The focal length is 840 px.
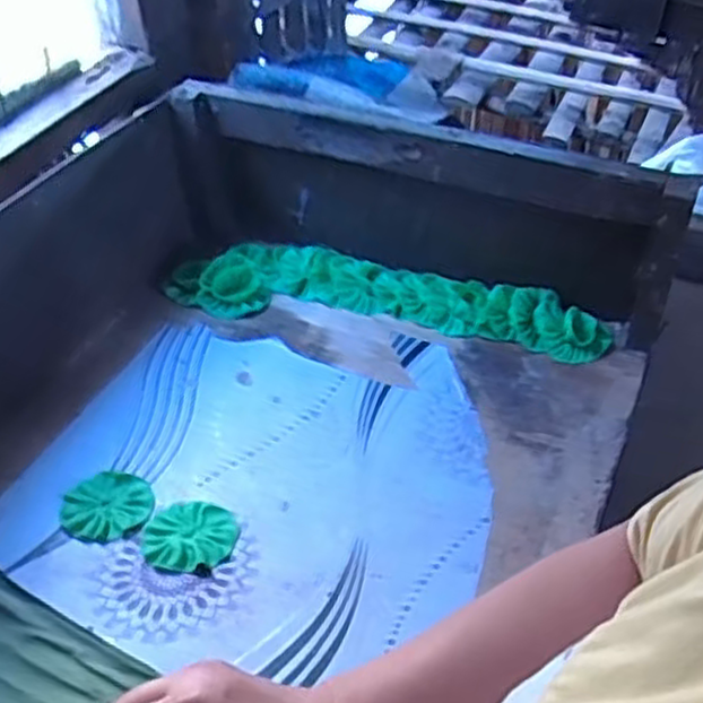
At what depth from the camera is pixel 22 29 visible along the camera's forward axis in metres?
1.255

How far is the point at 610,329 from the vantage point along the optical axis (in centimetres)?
86.8

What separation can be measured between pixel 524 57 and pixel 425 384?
516mm

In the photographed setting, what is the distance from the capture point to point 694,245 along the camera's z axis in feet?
2.807

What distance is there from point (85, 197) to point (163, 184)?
10.9 centimetres

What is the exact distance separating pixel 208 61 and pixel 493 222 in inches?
18.83

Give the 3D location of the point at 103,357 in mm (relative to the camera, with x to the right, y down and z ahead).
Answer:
(-247, 8, 871)

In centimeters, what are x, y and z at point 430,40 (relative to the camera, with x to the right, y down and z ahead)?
(10.6, -40.4, 112.8)

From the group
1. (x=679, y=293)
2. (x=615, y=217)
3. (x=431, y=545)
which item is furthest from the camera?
(x=679, y=293)

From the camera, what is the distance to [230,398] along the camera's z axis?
83.1 cm

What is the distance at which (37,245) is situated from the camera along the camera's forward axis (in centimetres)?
83.1

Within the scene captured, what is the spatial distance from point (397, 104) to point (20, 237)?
1.567ft

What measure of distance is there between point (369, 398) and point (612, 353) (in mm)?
255

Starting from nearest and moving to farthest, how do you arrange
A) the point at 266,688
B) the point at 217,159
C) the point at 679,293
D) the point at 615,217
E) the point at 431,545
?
the point at 266,688, the point at 431,545, the point at 615,217, the point at 679,293, the point at 217,159

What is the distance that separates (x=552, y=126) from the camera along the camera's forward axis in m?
1.036

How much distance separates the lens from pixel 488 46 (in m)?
1.085

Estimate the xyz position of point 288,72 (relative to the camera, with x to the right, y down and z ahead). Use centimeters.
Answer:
(-7.3, -33.7, 106.7)

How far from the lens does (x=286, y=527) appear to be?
0.704 metres

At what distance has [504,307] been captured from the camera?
88.1cm

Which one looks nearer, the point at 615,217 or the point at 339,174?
the point at 615,217

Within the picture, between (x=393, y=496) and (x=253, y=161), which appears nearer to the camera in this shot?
(x=393, y=496)

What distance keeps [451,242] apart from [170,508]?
1.355 ft

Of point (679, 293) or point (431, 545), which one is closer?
point (431, 545)
